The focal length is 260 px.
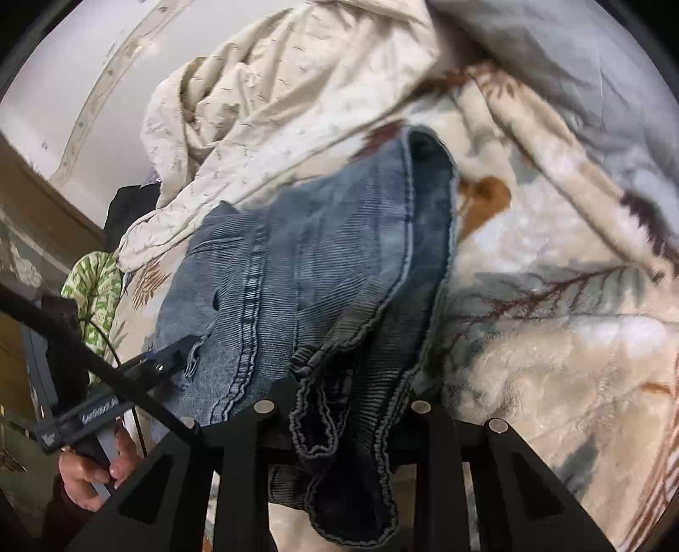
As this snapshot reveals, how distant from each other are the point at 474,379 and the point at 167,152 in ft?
1.983

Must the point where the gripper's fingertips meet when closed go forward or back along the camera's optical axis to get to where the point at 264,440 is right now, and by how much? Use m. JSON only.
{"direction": "back", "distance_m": 0.059}

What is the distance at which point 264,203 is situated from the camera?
0.329 m

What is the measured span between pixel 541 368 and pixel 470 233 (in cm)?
9.8

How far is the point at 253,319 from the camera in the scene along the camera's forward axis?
0.142m

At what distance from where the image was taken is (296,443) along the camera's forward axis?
7.0cm

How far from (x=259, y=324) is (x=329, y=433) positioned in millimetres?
79

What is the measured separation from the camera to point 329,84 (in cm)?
32.3

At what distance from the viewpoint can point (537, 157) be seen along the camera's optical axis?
0.165 m

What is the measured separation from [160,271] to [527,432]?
1.775 feet

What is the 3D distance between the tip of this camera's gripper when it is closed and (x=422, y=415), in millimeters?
59

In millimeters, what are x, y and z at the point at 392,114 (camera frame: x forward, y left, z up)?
(306, -78, 255)

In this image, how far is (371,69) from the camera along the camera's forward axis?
29.7 centimetres

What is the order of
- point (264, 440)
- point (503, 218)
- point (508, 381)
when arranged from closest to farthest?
point (264, 440), point (508, 381), point (503, 218)

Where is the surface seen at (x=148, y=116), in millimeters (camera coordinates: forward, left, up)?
(335, 393, 361)

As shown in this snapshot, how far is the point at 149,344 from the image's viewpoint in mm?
309

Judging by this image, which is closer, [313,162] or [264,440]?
[264,440]

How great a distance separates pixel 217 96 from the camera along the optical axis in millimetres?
352

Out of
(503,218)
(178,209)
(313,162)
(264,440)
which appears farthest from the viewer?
(178,209)

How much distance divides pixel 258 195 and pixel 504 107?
348 mm

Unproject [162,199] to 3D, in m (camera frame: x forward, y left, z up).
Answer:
(0.468, 0.401, 0.209)

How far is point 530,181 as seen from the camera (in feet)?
0.554

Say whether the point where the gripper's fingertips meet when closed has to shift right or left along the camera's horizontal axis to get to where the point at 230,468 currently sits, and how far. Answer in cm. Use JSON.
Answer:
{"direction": "left", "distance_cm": 3.0}

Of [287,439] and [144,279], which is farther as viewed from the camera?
[144,279]

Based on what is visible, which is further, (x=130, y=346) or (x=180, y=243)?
(x=180, y=243)

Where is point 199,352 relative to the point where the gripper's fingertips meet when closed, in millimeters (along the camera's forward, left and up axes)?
(30, 98, -6)

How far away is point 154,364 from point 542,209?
31.8 centimetres
